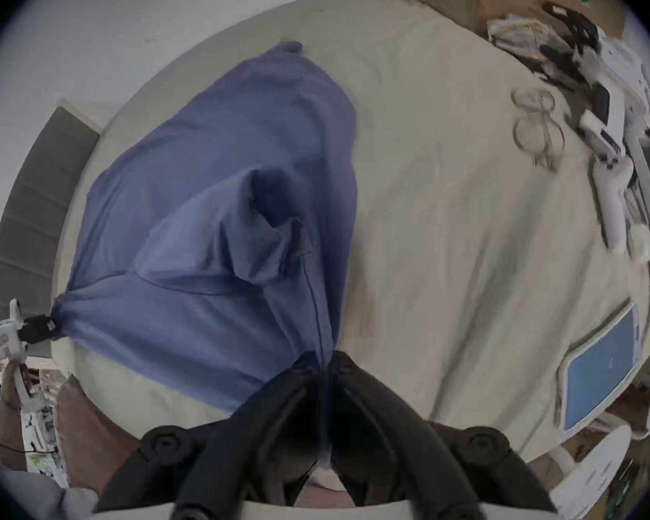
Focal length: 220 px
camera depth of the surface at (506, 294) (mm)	119
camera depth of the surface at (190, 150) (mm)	203
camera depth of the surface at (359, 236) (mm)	154
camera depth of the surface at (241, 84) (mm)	220
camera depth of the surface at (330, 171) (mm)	166
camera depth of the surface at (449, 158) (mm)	154
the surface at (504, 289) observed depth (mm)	120
